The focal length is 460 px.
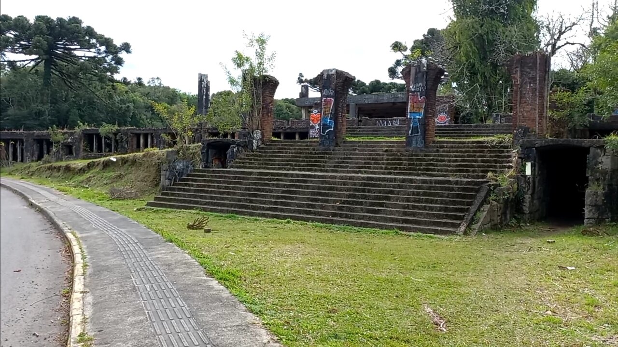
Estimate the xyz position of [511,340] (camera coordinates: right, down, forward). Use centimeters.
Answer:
(155, 128, 355)

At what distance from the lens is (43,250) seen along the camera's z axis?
7969 mm

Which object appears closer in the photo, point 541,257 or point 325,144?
point 541,257

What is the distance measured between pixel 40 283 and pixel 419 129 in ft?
32.1

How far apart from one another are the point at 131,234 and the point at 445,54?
17.0 meters

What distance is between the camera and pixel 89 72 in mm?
34875

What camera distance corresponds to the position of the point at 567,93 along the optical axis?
13.9 metres

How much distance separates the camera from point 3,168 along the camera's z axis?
29.2 metres

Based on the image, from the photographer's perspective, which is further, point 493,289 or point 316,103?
point 316,103

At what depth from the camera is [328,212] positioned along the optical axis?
10.1 meters

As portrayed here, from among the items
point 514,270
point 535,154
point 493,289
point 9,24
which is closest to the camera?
point 493,289

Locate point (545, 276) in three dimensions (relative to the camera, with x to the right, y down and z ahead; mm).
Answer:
(2806, 1221, 5461)

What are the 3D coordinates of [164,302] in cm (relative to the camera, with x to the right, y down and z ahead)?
(-138, 124, 441)

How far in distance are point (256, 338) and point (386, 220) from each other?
613cm

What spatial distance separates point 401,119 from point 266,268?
1616 centimetres

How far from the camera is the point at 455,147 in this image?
1225 centimetres

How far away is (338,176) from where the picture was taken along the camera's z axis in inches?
452

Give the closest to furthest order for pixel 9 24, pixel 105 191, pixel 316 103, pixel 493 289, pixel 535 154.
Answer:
pixel 493 289, pixel 535 154, pixel 105 191, pixel 316 103, pixel 9 24

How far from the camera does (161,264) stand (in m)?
5.94

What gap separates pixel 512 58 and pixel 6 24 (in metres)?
32.7

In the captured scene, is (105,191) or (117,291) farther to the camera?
(105,191)

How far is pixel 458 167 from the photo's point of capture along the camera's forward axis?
11.0 m

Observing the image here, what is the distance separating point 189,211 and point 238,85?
8.51m
